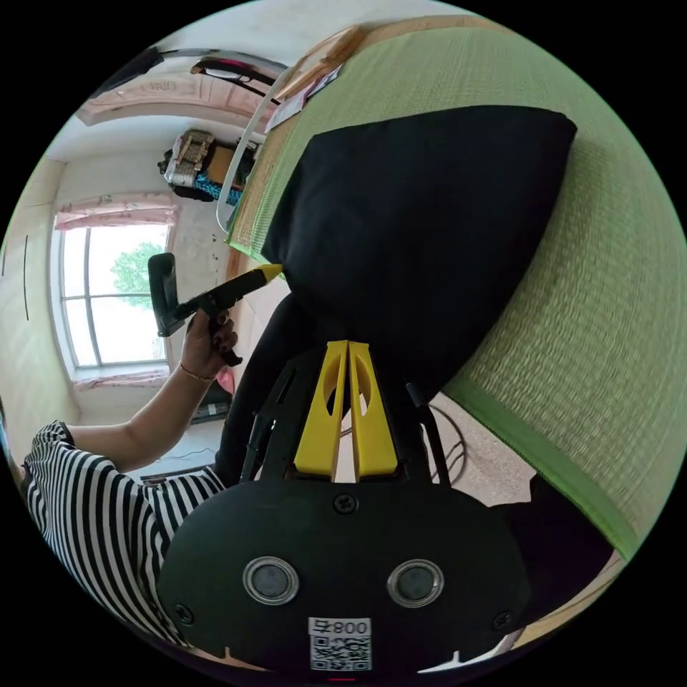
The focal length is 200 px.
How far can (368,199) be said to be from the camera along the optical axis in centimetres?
23.1

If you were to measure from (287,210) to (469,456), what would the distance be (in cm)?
124.6

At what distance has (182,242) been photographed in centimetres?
256.2

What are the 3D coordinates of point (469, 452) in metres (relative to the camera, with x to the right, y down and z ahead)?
(0.638, 0.528, 0.868)

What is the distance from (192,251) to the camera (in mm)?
2772

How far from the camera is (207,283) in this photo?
328.2 cm

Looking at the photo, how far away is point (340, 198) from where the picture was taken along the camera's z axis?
10.25 inches

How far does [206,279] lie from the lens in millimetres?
3228

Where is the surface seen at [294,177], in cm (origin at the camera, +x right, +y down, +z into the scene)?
(-11.5, -38.3, 34.4)

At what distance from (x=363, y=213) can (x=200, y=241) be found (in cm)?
405.8

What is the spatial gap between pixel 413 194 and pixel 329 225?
0.451ft

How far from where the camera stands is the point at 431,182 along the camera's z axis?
0.562 ft

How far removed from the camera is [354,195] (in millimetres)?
245

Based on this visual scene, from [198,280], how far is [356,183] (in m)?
4.196

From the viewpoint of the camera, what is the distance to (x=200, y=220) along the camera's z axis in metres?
2.533

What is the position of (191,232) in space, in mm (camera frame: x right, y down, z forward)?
(-2719, -2065, 2576)

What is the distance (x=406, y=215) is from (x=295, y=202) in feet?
0.907
